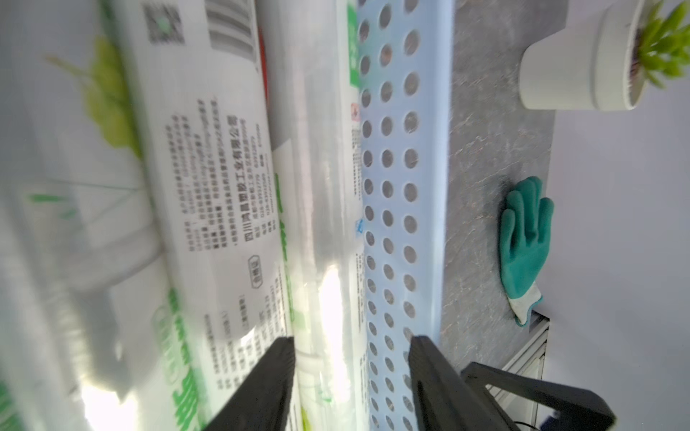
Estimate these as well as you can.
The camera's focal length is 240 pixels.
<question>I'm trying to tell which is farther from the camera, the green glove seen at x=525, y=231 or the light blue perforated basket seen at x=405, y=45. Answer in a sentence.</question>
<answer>Between the light blue perforated basket seen at x=405, y=45 and the green glove seen at x=525, y=231, the one that lies farther from the camera is the green glove.</answer>
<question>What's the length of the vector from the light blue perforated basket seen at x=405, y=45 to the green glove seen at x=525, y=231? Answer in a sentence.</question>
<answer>Measured in 3D, the distance from the light blue perforated basket seen at x=405, y=45 to the green glove seen at x=525, y=231 is 305 mm.</answer>
